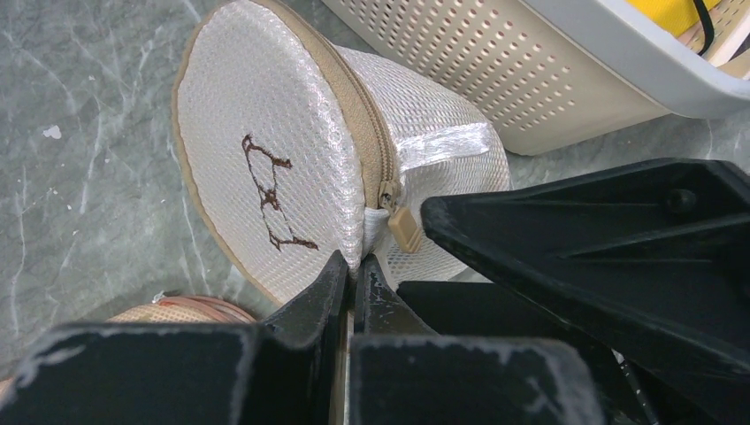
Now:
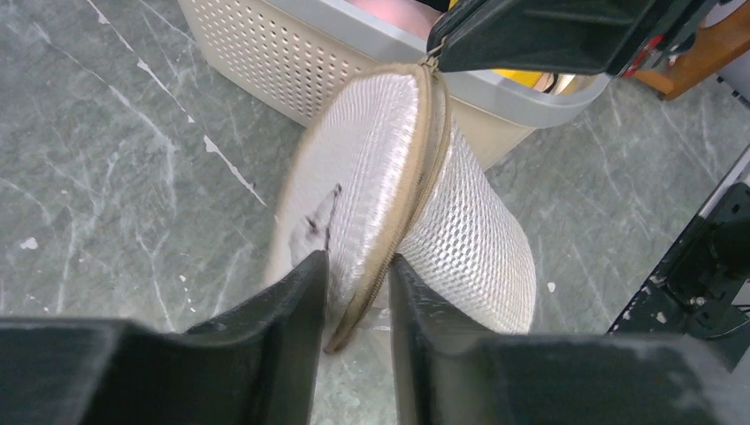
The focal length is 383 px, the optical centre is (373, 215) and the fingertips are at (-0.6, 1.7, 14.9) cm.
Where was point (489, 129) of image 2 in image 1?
[611, 99]
